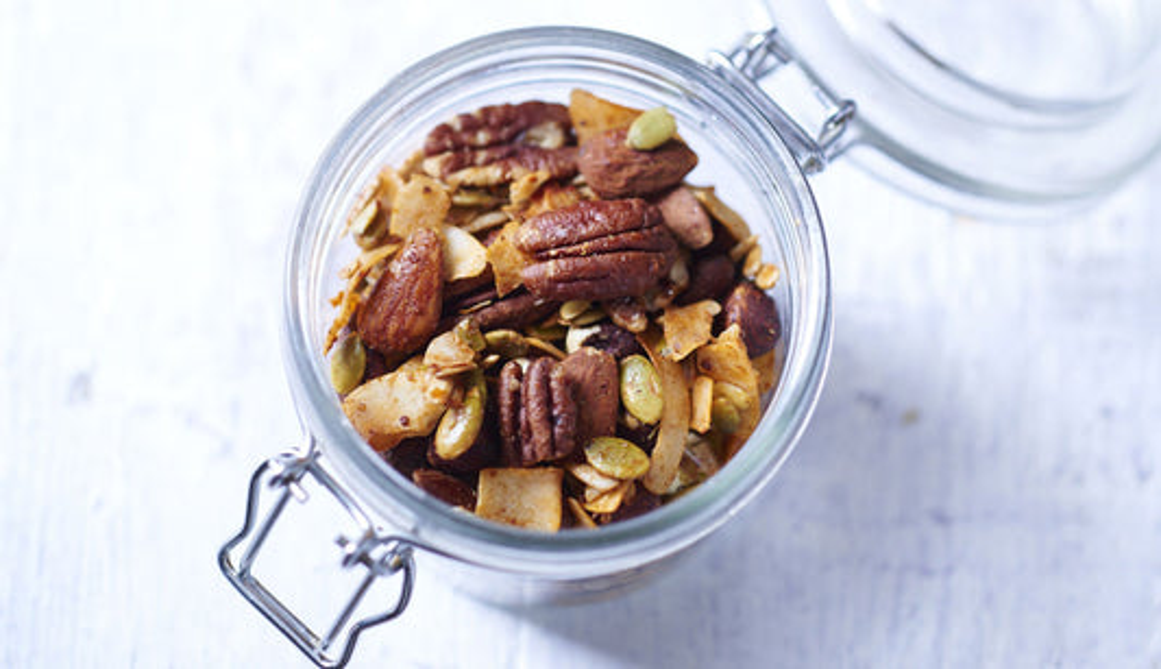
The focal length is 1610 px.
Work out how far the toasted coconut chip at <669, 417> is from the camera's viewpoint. 29.6 cm.
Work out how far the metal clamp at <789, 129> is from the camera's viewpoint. 31.9 cm.
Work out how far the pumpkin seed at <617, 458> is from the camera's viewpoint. 29.0 cm.
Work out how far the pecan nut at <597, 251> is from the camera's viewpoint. 29.4 cm.
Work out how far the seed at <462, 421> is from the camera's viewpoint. 28.7 cm.
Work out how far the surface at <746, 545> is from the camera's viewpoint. 36.5 cm.
